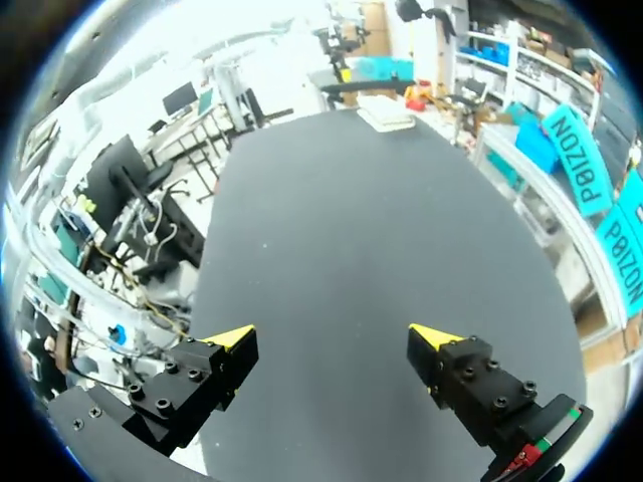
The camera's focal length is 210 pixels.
Q1. What's the spatial distance between the point at (466, 112) and the point at (450, 213) in meters? Digits only.
A1. 2.599

Q2. What's the spatial distance between the point at (447, 248) and the point at (475, 331) in meters? Digits only.
A2. 0.146

Q3. What's the spatial distance between the point at (438, 250) and the point at (495, 315) in meters? Digits only.
A3. 0.147

Q4. I need to know if the point at (505, 202) is closer than 0.2 m to the camera. Answer yes or no.
A4. No.

Q5. Could you estimate how far the point at (447, 248) is from the camera in meters? Digits only.
A5. 0.321

